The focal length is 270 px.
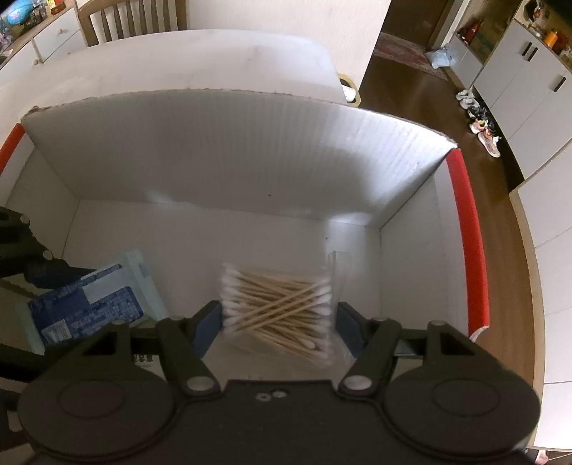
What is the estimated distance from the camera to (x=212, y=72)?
25.6 cm

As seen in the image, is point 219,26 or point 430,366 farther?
point 219,26

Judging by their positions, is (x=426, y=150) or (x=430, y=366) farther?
(x=426, y=150)

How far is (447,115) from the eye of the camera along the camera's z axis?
1.47 m

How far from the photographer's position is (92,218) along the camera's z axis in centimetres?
19.0

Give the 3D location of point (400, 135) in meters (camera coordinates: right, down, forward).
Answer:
(0.067, -0.064, 0.133)

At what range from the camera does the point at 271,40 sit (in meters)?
0.30

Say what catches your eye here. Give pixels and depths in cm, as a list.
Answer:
- pale table (185, 60): 26.3 cm
- white cardboard box (228, 150): 15.3 cm
- dark wood floor (404, 71): 158.5 cm

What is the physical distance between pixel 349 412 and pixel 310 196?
0.520ft

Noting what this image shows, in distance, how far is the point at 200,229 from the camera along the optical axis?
7.85 inches

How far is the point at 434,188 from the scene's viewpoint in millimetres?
151

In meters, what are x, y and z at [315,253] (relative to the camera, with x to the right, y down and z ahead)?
(0.025, 0.004, 0.204)

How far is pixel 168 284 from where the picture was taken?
0.606 feet

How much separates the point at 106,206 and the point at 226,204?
111mm

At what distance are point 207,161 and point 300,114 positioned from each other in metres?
0.07

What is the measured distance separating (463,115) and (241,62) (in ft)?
6.80

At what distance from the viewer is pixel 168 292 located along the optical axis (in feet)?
0.60

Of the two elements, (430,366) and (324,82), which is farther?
(324,82)
